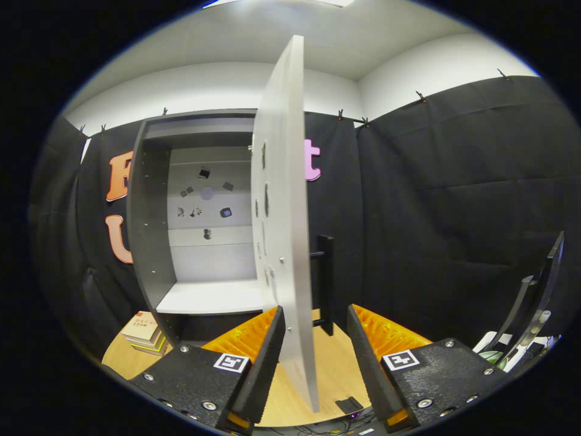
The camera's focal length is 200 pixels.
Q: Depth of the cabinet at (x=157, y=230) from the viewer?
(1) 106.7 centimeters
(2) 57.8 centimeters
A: 2
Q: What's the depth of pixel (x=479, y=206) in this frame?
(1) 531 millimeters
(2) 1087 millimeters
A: 1
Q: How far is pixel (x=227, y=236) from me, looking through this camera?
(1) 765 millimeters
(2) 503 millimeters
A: 1
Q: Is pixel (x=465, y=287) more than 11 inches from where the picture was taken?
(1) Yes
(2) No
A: 1
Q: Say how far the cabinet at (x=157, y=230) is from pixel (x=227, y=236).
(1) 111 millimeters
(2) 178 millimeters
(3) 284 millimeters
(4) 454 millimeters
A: 3
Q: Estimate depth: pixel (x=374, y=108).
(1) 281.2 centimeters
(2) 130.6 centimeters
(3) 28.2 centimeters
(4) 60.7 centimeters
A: 2
